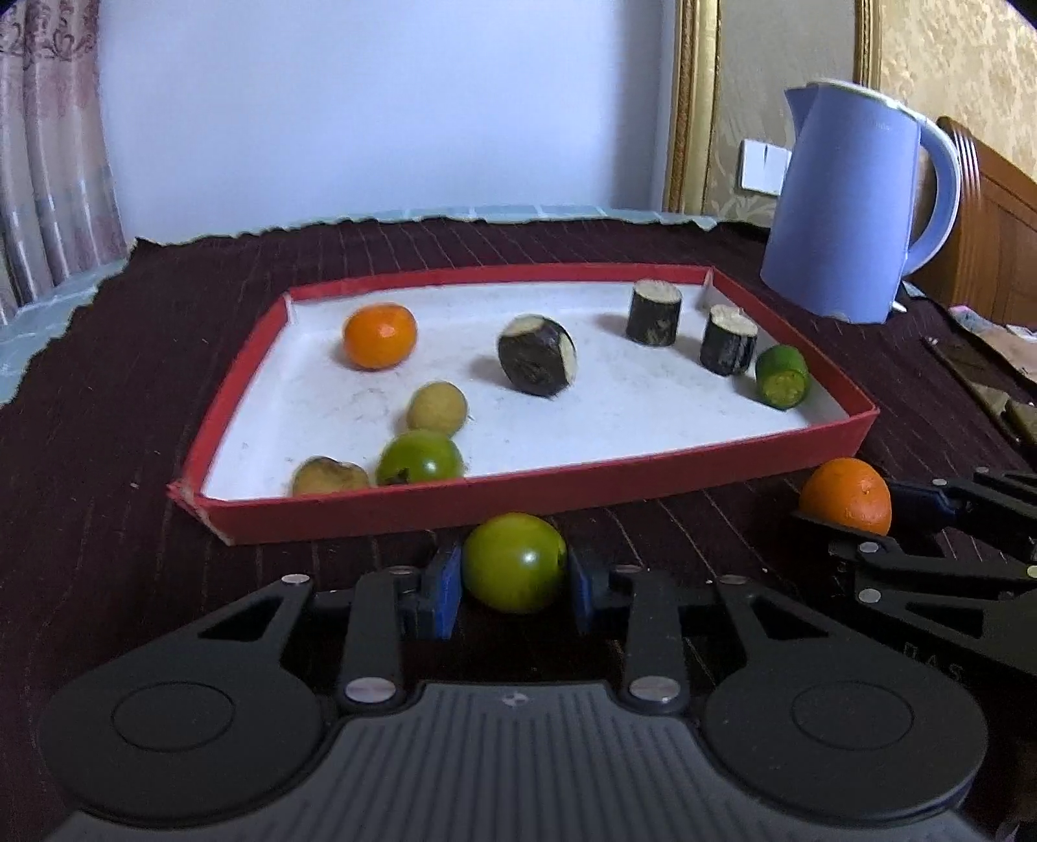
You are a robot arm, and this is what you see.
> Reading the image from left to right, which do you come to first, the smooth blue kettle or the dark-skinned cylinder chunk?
The dark-skinned cylinder chunk.
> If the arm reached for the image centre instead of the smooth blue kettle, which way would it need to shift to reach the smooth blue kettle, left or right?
Right.
